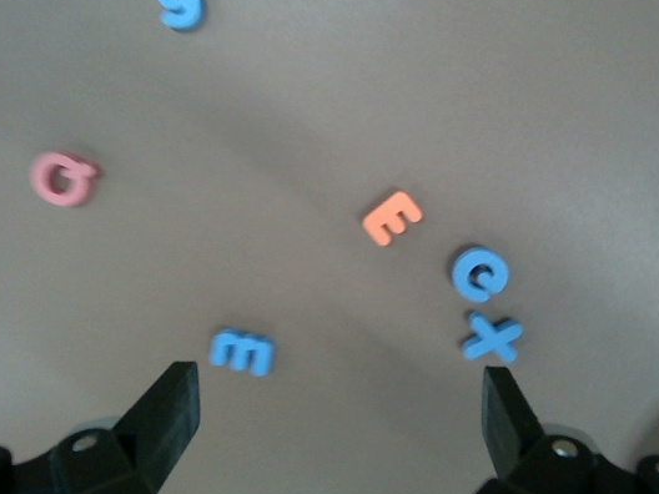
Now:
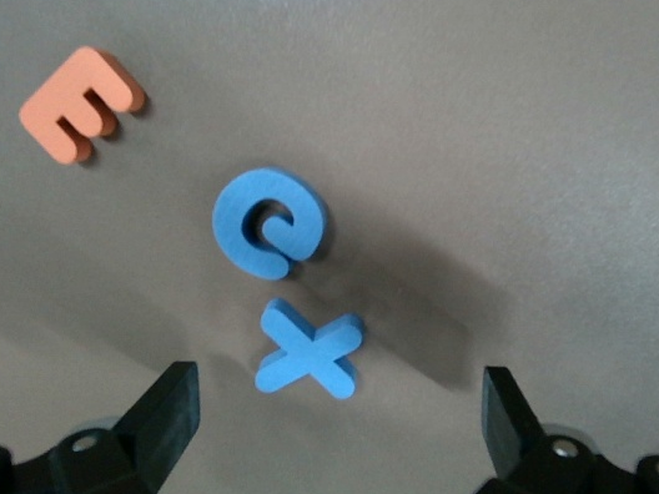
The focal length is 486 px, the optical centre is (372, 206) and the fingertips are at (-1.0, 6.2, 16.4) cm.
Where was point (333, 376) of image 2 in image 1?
[505, 351]
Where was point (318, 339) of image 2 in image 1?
[500, 332]
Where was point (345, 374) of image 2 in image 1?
[511, 350]
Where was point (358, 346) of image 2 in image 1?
[520, 335]
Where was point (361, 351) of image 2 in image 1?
[521, 338]
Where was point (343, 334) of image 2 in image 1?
[513, 329]
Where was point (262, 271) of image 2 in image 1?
[475, 299]
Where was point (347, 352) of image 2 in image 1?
[514, 338]
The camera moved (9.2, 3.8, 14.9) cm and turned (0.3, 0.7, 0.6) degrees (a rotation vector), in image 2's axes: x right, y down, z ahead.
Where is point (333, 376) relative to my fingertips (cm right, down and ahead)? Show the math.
In image 1: (505, 351)
Lens distortion: small
With the camera's turn undone = (505, 351) rotated by (-0.3, -0.7, -0.6) degrees = (500, 352)
Disparity in x = 500 − 333 = 167 px
Pixels from centre = 500 − 372 = 128 px
Depth = (focal length × move right − pixels from centre × move ahead) / disparity = (486 × 9.2 − 128 × 14.9) / 167 = (4471.2 − 1907.2) / 167 = 2564 / 167 = 15.4 cm
Right of the camera = (x − centre x) × depth / focal length = (333 − 372) × 15.4 / 486 = -1.2 cm
Down from the camera = (y − centre y) × depth / focal length = (376 − 206) × 15.4 / 486 = 5.4 cm
From the fingertips = (right, down, depth) − fingertips = (-1.2, 5.4, 15.4) − (-1.0, 6.2, 16.4) = (-0.2, -0.8, -1.0) cm
Between the fingers? yes
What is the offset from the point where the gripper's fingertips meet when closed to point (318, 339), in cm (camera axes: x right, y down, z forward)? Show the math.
In image 1: (500, 332)
Lens distortion: small
With the camera's turn undone = (500, 332) rotated by (-0.3, -0.7, -0.6) degrees = (495, 333)
Disparity in x = 495 − 318 = 177 px
Pixels from centre = 495 − 372 = 123 px
Depth = (focal length × move right − pixels from centre × move ahead) / disparity = (486 × 9.2 − 123 × 14.9) / 177 = (4471.2 − 1832.7) / 177 = 2638.5 / 177 = 14.9 cm
Right of the camera = (x − centre x) × depth / focal length = (318 − 372) × 14.9 / 486 = -1.7 cm
Down from the camera = (y − centre y) × depth / focal length = (339 − 206) × 14.9 / 486 = 4.1 cm
From the fingertips = (right, down, depth) − fingertips = (-1.7, 4.1, 14.9) − (-1.0, 6.2, 16.4) = (-0.7, -2.1, -1.5) cm
Between the fingers? no
